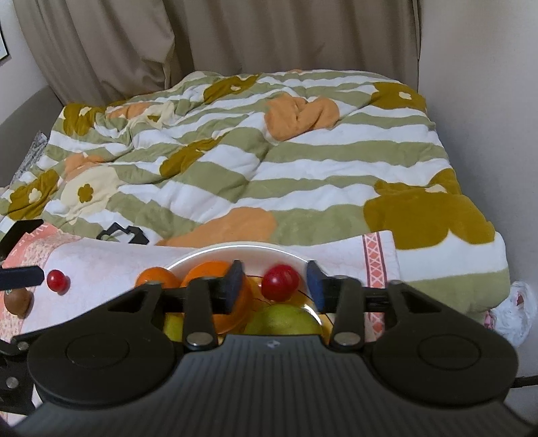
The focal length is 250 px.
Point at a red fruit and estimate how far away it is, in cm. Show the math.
Pixel: (281, 279)
Endpoints: (265, 272), (292, 293)
Span in the image = sqrt((292 - 265)^2 + (293 - 272)^2) = 34 px
True span: about 2.3 cm
Depth = focal length * true span / span in the image = 250 * 2.3 / 34 = 16.9 cm
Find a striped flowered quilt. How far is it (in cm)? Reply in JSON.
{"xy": [294, 158], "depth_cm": 61.6}
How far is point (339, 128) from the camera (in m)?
0.641
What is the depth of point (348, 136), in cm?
61.6
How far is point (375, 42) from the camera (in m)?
0.924
